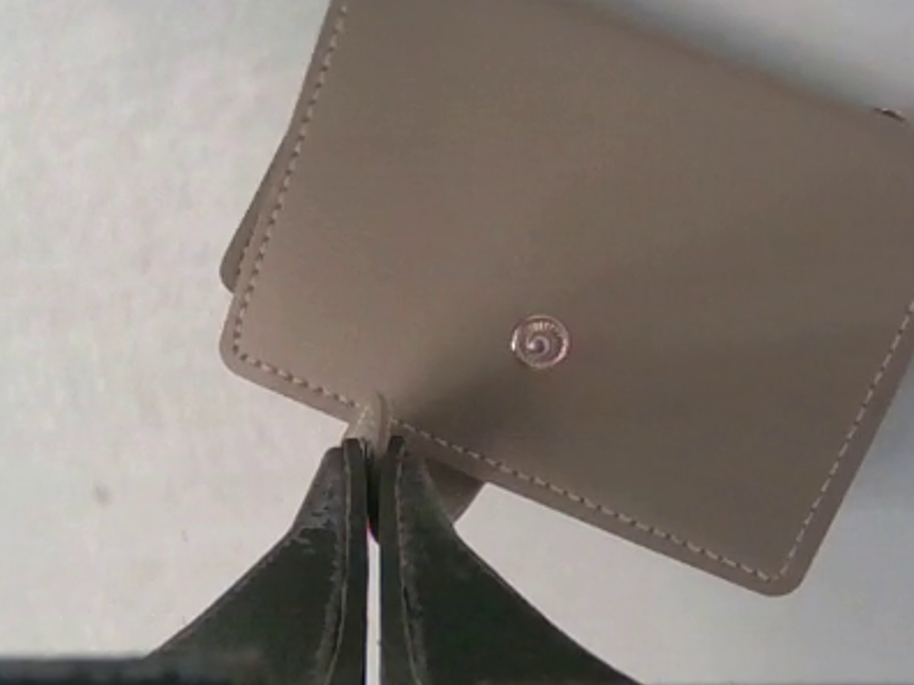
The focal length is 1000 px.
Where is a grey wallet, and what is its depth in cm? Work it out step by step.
Location: (589, 243)
Edge pixels: (288, 137), (897, 385)
Apparent span = √((897 − 288)² + (385 − 137)²) = 658 px
Real span ≈ 10.2 cm
Distance = focal length × real span / apparent span = 1000 × 10.2 / 658 = 15.5 cm
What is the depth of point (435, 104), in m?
0.157
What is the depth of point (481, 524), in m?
0.206
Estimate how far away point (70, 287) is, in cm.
22.3
